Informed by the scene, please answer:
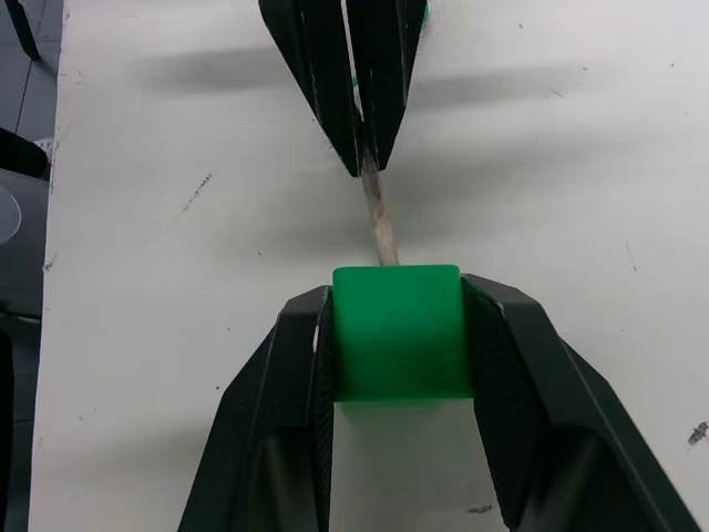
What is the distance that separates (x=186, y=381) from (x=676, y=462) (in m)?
0.13

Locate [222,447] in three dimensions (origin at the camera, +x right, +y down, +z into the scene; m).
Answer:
(-0.018, 0.025, 0.059)

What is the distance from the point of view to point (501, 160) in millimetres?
141

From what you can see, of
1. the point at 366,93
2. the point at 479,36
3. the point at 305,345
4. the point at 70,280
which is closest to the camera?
the point at 305,345

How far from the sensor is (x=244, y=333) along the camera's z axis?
116 mm

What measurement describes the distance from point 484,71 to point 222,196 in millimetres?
103

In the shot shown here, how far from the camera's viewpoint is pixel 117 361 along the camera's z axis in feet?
0.37

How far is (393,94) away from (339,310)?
1.93 inches

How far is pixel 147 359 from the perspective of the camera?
0.369 feet

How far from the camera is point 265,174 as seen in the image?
13.6cm

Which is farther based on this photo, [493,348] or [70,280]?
[70,280]

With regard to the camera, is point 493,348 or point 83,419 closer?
point 493,348

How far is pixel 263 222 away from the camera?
12.9 cm

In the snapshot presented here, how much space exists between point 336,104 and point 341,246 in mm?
43

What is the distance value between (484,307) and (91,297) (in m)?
0.10

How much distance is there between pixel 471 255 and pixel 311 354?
7.3cm

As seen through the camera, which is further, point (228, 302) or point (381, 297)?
point (228, 302)

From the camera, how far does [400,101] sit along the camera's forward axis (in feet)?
0.32

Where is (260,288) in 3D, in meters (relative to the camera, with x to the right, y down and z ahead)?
(-0.026, 0.007, 0.121)

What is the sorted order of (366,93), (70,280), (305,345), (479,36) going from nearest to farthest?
1. (305,345)
2. (366,93)
3. (70,280)
4. (479,36)

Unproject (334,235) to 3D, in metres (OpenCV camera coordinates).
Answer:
(-0.006, -0.008, 0.127)

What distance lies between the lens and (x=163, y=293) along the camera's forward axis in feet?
0.39

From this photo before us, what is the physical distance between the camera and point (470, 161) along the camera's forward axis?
0.459ft
